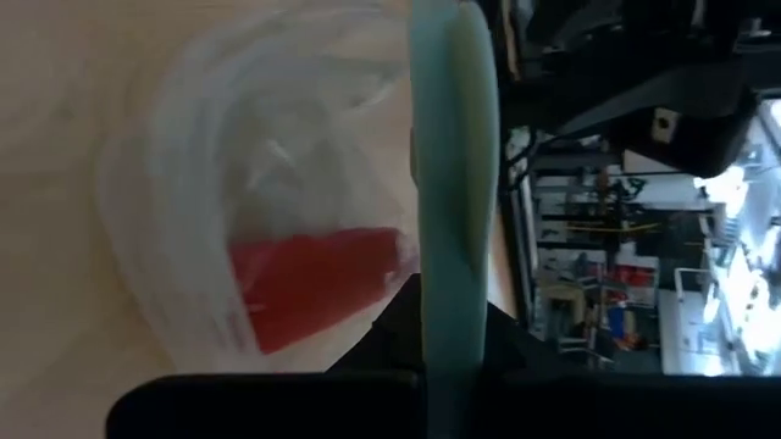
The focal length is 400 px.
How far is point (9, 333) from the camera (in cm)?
10.6
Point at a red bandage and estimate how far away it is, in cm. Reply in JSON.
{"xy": [310, 293], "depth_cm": 18.6}
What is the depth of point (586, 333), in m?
3.968
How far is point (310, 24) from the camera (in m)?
0.209
